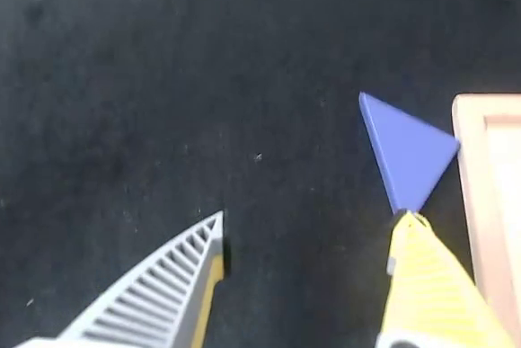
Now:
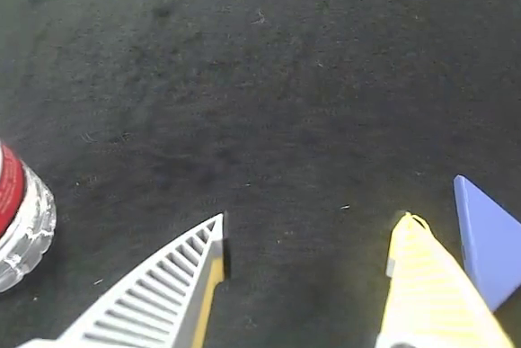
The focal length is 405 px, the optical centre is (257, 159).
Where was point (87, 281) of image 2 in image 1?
[18, 305]
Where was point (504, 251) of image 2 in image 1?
[412, 154]
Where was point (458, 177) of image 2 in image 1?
[361, 97]
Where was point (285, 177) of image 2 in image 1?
[196, 145]
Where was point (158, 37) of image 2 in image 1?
[36, 39]
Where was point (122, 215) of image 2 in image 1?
[39, 230]
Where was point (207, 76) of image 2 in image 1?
[95, 66]
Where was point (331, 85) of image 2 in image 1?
[223, 42]
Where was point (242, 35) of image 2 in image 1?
[122, 14]
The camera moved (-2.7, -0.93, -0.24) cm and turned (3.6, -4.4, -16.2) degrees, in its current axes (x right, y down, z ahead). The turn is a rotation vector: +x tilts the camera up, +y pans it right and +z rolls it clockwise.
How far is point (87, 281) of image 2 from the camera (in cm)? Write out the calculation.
Same point in image 1: (18, 305)
Lens distortion: small
With the camera's turn undone = (18, 305) rotated by (-3.6, 4.4, 16.2) degrees = (21, 260)
Disparity in x = 21 - 87 = -66 px
Pixels from centre = 21 - 257 = -236 px
Depth = (focal length × move right - pixels from centre × move ahead) / disparity = (405 × (-2.7) - (-236) × (-0.24)) / (-66) = (-1093.5 - 56.64) / (-66) = -1150.14 / (-66) = 17.4 cm
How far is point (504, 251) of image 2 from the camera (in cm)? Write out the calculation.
Same point in image 1: (412, 154)
Lens distortion: small
With the camera's turn undone = (412, 154) rotated by (-3.6, 4.4, 16.2) degrees = (441, 229)
Disparity in x = 441 - 504 = -63 px
Pixels from centre = 441 - 257 = 184 px
Depth = (focal length × move right - pixels from centre × move ahead) / disparity = (405 × (-2.7) - 184 × (-0.24)) / (-63) = (-1093.5 - (-44.16)) / (-63) = -1049.34 / (-63) = 16.7 cm
